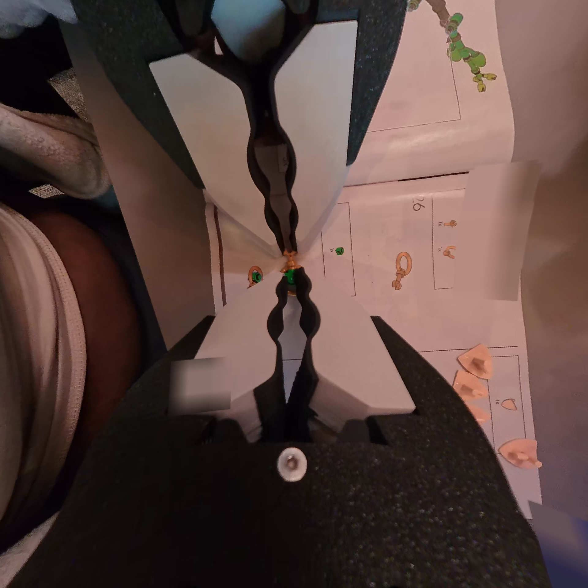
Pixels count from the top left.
1. the depth at the booklet at x=397, y=318?
14.5 cm
2. What is the distance between the camera and the point at x=155, y=177?
15.7 cm
3. What depth would a depth sensor at the camera report for the point at x=187, y=77?
7.8 cm
